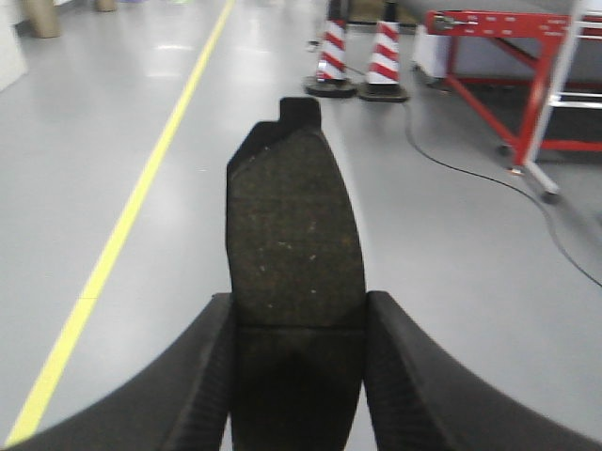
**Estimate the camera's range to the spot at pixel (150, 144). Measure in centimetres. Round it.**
252

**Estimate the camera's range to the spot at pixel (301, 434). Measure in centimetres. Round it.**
13

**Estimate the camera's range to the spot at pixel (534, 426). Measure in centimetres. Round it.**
7

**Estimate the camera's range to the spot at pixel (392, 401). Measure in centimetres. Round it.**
9

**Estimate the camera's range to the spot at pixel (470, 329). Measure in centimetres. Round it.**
151

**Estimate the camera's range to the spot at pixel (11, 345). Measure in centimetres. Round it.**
136

